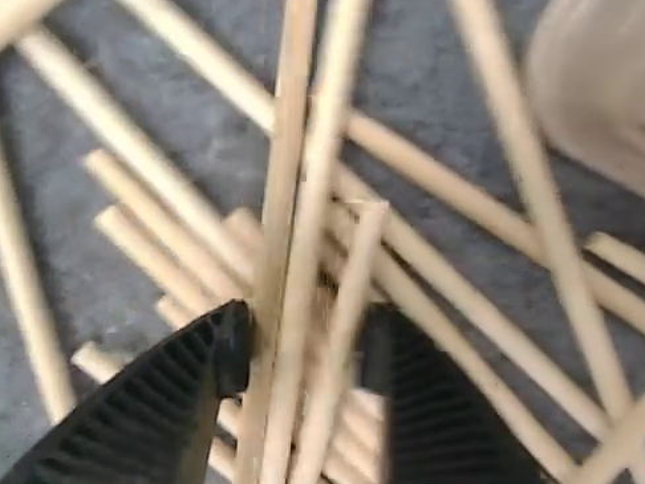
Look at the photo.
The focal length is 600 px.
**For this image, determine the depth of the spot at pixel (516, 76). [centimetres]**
About 11 centimetres

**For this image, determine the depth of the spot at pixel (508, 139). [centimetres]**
About 11 centimetres

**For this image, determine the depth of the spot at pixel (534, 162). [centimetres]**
About 11 centimetres

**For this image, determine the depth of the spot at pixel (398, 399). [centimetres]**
About 10 centimetres

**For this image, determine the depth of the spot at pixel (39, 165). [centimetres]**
About 11 centimetres

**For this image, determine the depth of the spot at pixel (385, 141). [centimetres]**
About 11 centimetres

